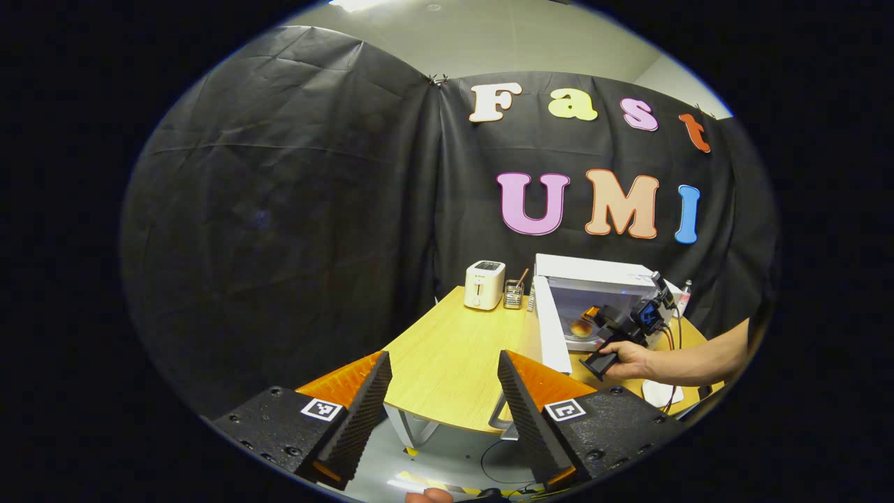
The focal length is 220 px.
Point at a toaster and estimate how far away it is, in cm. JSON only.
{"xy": [484, 284], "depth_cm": 73.9}
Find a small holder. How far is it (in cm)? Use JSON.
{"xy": [514, 293], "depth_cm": 77.9}
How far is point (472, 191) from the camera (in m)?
0.965
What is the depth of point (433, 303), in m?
1.075
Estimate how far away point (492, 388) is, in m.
0.382
